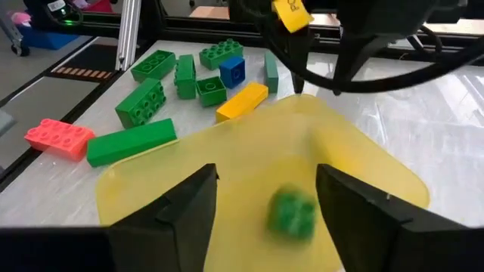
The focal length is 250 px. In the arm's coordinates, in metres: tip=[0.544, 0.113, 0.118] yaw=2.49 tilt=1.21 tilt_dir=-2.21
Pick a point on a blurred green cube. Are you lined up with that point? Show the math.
Blurred green cube: pixel (294, 214)
Going straight down, the gripper lands at: (261, 270)
Error right in the picture ≈ 0.026 m
Error up in the picture ≈ 0.030 m
Picture right, in the arm's axes = (cos(yaw), sin(yaw)) = (cos(2.49), sin(2.49)) = (-0.795, 0.606)
Picture up, in the arm's axes = (-sin(yaw), cos(yaw)) = (-0.606, -0.795)
Move = error right × picture right + error up × picture up = 0.026 × (-0.795, 0.606) + 0.030 × (-0.606, -0.795) = (-0.039, -0.008) m
Goal = tip + move = (0.544, 0.113) + (-0.039, -0.008) = (0.505, 0.105) m
Distance to move = √((-0.039)² + (-0.008)²) = 0.040 m
Lined up (within 0.02 m)? 0.040 ≥ 0.02, so no
